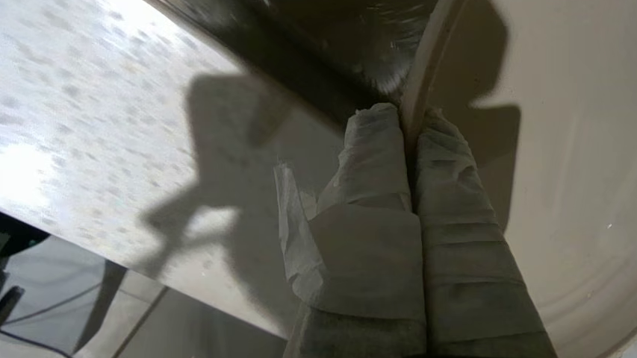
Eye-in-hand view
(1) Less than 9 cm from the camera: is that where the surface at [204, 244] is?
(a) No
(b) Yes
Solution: a
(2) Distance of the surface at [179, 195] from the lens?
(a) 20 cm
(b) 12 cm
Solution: a
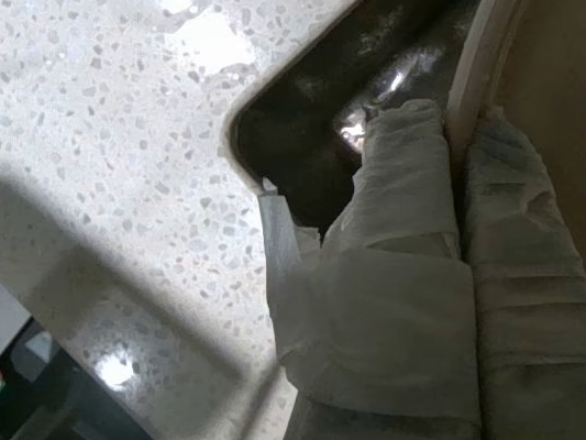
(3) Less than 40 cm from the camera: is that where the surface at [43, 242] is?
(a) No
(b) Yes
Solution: b
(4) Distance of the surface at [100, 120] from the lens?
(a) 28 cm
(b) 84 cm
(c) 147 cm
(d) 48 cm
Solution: a
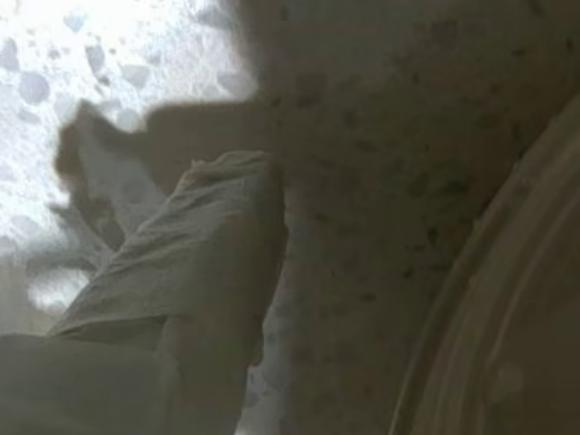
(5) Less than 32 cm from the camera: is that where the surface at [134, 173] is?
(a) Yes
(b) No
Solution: a
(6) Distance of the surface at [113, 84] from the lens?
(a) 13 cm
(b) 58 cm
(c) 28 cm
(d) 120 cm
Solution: a
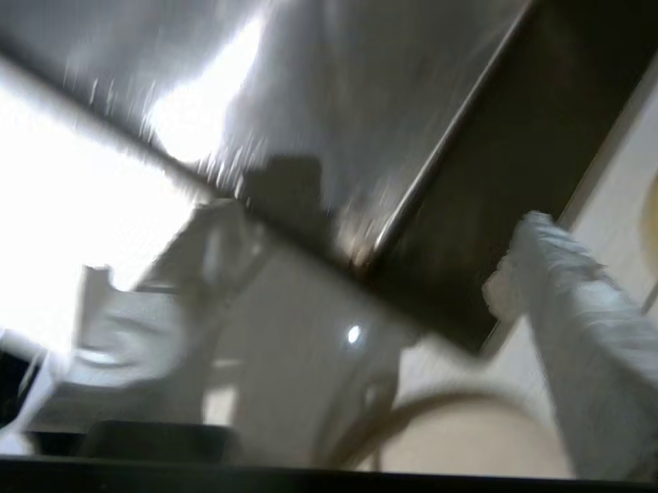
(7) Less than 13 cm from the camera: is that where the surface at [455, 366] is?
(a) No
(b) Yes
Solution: a
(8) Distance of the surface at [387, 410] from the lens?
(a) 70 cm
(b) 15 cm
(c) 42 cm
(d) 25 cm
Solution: d
